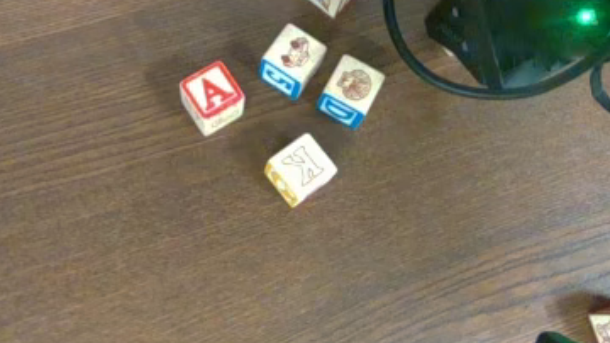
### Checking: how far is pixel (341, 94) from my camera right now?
roughly 34.9 cm

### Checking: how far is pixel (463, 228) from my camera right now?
roughly 36.9 cm

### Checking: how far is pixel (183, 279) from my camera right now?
roughly 33.3 cm

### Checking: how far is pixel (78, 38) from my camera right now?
roughly 36.4 cm

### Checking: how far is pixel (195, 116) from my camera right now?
roughly 34.7 cm

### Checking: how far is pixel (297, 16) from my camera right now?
roughly 39.4 cm

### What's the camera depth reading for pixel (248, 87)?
roughly 37.4 cm

